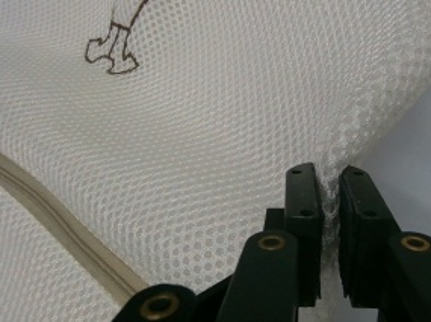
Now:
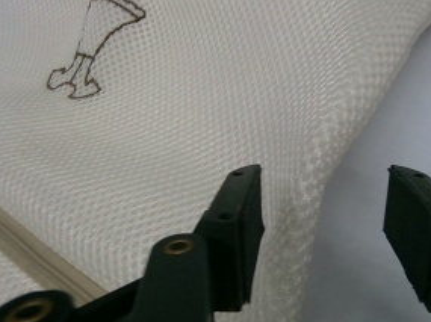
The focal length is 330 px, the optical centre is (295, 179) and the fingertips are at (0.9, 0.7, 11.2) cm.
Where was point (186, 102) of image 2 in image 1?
[224, 80]
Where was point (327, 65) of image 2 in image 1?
[375, 38]
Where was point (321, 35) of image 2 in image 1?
[373, 1]
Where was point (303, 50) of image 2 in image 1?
[351, 21]
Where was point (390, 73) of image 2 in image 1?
out of view
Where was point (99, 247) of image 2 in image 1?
[131, 232]
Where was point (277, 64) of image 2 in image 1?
[322, 37]
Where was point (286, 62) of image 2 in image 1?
[332, 36]
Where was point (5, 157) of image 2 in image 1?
[49, 134]
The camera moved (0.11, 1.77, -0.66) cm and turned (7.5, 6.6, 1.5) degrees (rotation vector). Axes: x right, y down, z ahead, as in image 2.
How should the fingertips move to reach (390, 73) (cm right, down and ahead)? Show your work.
In image 1: out of view, so can't triangulate
Depth: about 13.5 cm
Right of the camera = (x - centre x) * depth / focal length = (390 - 295) * 13.5 / 330 = 3.9 cm
Down from the camera = (y - centre y) * depth / focal length = (73 - 179) * 13.5 / 330 = -4.3 cm
From the fingertips = (right, down, depth) - fingertips = (3.9, -4.3, 13.5) - (0.9, 0.7, 11.2) = (3.0, -5.0, 2.3) cm
Between the fingers? no
